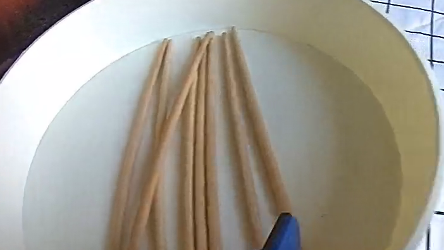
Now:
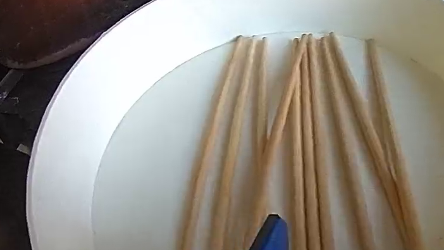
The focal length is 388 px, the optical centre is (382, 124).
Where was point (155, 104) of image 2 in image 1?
[75, 114]
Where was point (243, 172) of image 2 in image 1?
[147, 168]
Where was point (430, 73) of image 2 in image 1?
[326, 57]
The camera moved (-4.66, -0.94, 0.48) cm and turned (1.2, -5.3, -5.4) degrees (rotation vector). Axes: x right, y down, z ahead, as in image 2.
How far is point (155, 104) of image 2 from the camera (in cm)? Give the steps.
Match in image 1: (75, 114)
Lens distortion: too large to triangulate
Depth by eye: about 23.4 cm
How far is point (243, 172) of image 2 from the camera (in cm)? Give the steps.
Match in image 1: (147, 168)
Lens distortion: too large to triangulate
Depth by eye: about 21.3 cm
